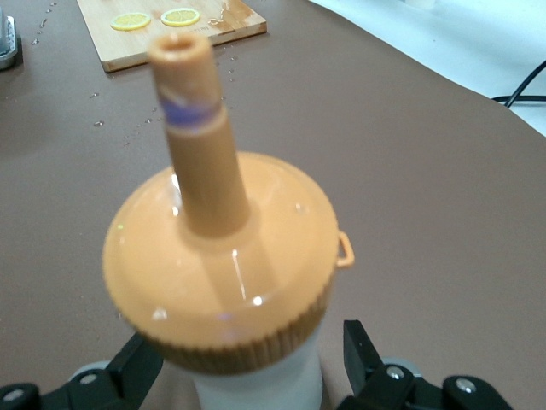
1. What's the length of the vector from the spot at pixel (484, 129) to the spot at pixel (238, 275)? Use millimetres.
~356 millimetres.
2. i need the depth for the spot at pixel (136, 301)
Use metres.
~0.065 metres.
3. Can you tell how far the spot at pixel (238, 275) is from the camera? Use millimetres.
~66 millimetres.
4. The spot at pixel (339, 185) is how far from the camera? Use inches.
~11.4 inches.
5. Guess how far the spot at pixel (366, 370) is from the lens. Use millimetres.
~114 millimetres.
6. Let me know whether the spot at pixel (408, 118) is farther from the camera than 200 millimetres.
Yes.
